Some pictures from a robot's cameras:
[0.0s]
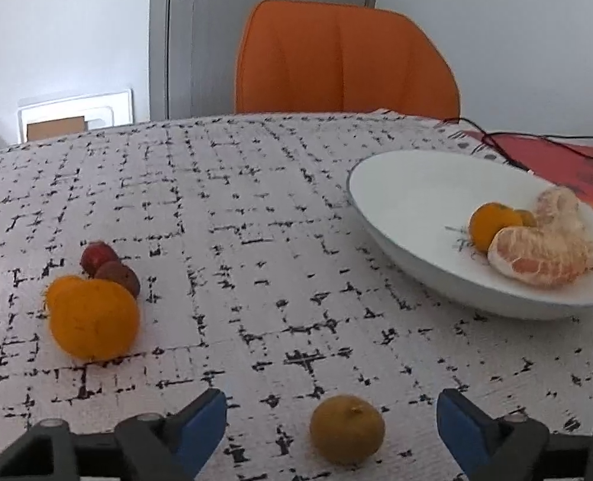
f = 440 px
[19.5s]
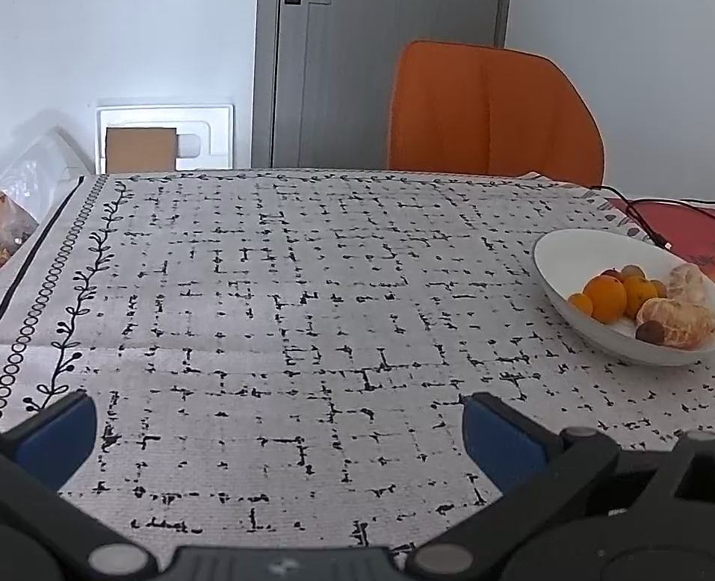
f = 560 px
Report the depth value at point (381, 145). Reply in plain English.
I'd estimate 196.1cm.
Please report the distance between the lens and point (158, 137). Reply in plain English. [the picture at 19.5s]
Its depth is about 172.1cm.
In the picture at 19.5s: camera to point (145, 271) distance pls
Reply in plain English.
Its depth is about 44.1cm.
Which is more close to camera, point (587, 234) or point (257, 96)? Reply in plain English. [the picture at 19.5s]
Point (587, 234) is nearer the lens.
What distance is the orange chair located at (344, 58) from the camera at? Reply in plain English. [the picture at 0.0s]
Maybe 82.8cm.
